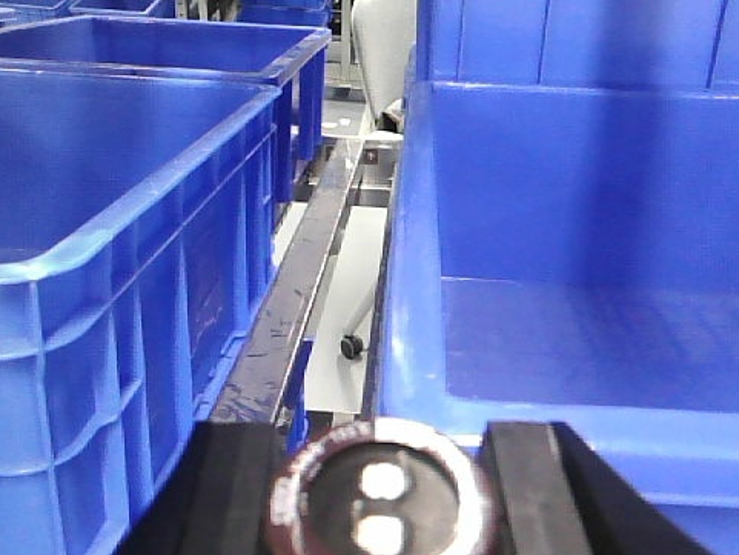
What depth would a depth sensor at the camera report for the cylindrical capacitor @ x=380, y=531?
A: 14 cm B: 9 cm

B

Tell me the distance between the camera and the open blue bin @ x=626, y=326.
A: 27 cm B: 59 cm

B

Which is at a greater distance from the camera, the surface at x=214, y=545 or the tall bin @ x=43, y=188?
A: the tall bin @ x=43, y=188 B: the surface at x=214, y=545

A

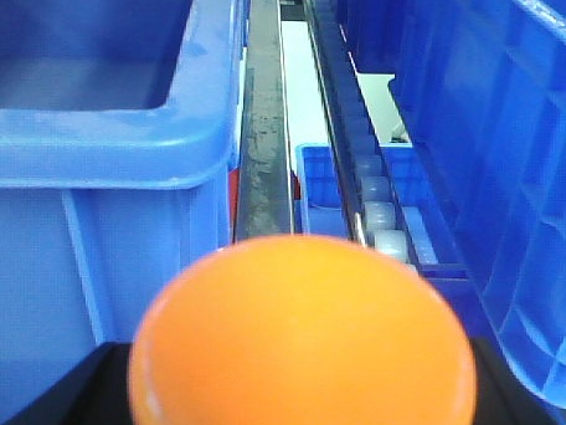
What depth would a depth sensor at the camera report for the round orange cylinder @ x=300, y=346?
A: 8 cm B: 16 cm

A

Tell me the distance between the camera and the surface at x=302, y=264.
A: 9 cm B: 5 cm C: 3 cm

A

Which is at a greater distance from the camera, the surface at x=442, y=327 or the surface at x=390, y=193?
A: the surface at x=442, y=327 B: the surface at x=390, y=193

B

